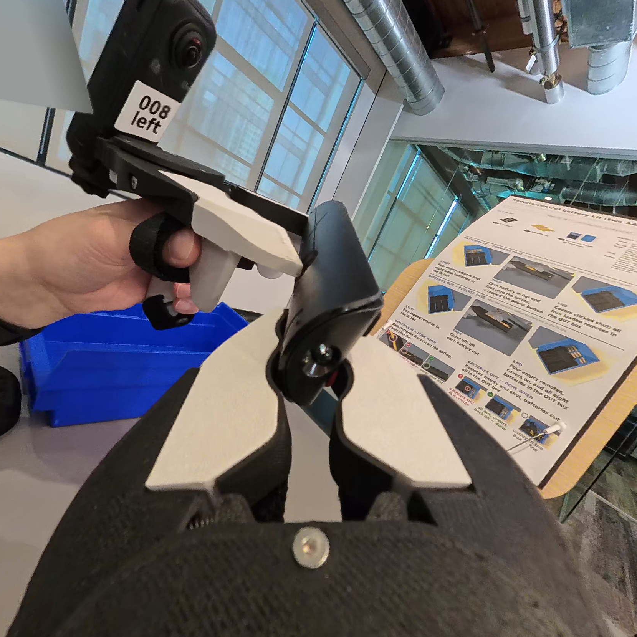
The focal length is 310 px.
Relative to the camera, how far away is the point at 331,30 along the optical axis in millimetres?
2900

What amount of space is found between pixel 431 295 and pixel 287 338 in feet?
1.524

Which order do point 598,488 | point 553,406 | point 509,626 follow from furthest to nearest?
point 598,488 → point 553,406 → point 509,626

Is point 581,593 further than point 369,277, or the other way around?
point 369,277

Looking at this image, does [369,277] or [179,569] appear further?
[369,277]

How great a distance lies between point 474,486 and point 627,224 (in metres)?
0.624

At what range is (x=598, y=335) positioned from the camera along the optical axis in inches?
14.79

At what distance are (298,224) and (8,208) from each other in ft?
9.071

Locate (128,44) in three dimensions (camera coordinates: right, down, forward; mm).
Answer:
(-100, -143, 167)

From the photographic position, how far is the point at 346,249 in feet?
0.370

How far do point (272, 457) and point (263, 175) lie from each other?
11.269ft

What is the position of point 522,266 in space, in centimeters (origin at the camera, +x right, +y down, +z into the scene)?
(30.3, -7.6, 47.0)

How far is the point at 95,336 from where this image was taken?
47.6 cm

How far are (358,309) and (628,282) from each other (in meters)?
0.503

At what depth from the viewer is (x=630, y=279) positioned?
40.4cm

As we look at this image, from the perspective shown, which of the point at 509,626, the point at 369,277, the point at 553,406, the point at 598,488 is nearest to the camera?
the point at 509,626

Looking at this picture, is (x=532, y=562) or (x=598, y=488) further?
(x=598, y=488)

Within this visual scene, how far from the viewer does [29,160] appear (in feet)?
6.654

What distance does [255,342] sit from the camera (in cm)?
10.7

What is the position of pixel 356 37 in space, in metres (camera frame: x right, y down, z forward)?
(0.351, -2.659, 3.072)

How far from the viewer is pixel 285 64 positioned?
9.299ft

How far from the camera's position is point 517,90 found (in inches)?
104.73
